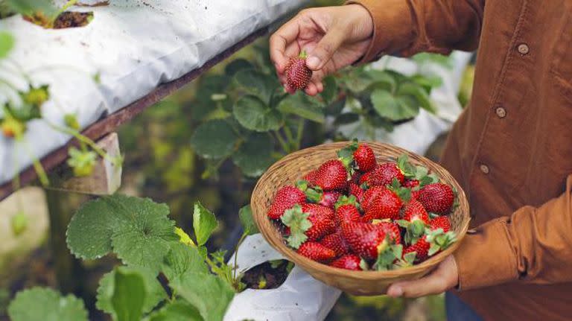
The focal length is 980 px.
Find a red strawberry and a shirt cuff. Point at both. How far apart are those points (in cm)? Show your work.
Red strawberry: at (365, 239), depth ≈ 103.6 cm
Shirt cuff: at (486, 257), depth ≈ 106.1 cm
Gap across the image ≈ 13.5 cm
Depth gap = 106.1 − 103.6 = 2.5 cm
Distance = √(gap across the image² + depth gap²) = √(13.5² + 2.5²) = 13.7 cm
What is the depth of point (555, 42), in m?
1.07
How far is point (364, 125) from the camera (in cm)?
152.3
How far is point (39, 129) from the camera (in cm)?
91.7
